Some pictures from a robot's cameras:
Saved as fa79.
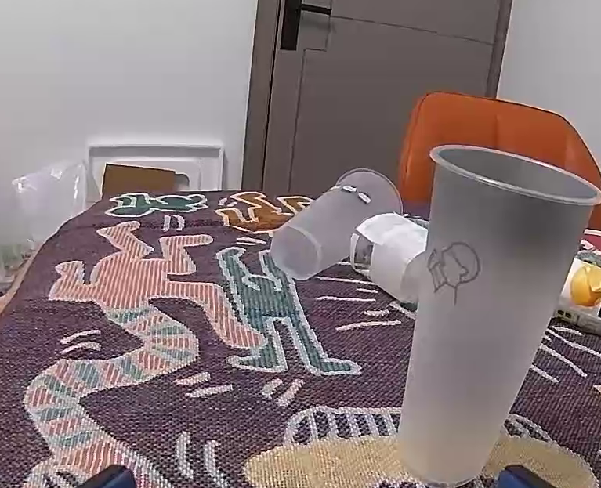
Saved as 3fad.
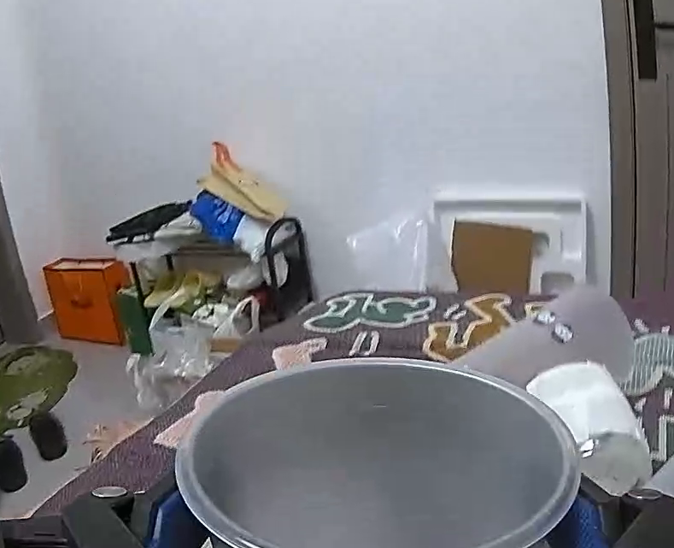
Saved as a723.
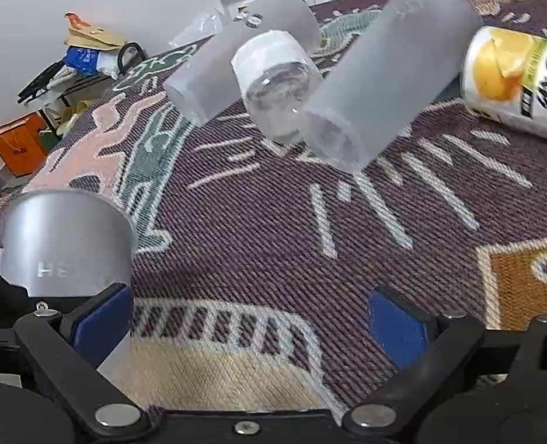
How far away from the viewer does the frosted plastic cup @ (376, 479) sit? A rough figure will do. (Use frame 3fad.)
0.14 meters.
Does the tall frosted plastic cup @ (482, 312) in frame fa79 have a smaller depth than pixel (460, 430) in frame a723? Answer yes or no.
No.
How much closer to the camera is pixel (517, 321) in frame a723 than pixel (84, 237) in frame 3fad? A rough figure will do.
2.29 meters.
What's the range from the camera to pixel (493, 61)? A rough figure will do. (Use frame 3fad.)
1.65 meters.
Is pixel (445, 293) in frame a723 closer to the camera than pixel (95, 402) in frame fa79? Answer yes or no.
Yes.
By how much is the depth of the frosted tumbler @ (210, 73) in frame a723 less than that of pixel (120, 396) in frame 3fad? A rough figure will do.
1.67 meters.
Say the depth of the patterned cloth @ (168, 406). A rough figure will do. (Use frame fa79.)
0.34 meters.
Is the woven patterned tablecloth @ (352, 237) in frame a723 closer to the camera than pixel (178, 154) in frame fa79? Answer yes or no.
Yes.
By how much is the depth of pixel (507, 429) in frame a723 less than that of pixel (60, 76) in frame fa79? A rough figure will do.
1.66 meters.
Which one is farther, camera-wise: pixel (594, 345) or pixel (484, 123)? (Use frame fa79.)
Pixel (484, 123).
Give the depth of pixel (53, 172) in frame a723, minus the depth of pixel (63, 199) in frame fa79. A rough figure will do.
-1.24 meters.
